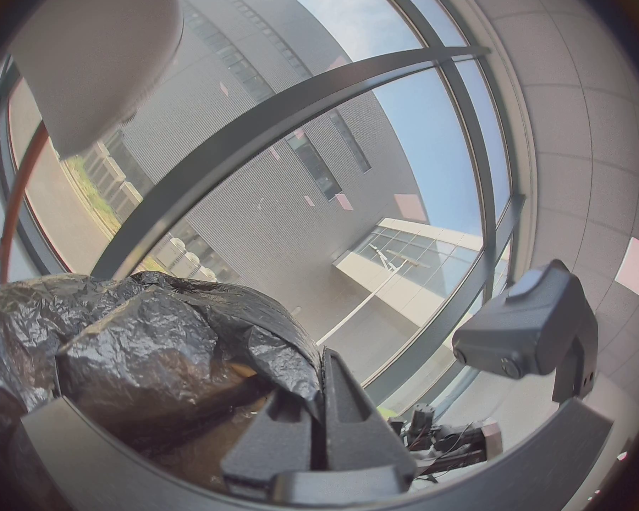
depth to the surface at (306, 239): 712 mm
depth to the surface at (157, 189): 299 mm
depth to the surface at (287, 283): 739 mm
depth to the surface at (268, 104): 339 mm
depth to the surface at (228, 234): 571 mm
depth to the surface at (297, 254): 715 mm
